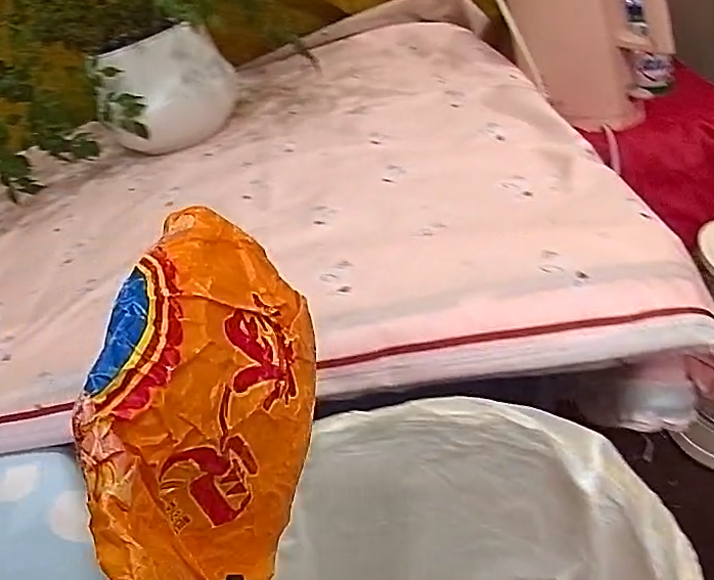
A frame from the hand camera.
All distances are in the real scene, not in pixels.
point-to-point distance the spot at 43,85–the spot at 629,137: 24.8 inches
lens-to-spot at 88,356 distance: 14.5 inches
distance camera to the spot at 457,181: 18.9 inches
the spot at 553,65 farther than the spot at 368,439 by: 12.9 inches
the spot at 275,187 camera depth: 21.0 inches
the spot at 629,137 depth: 25.0 inches
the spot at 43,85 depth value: 24.4 inches
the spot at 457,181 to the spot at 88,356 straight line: 11.7 inches
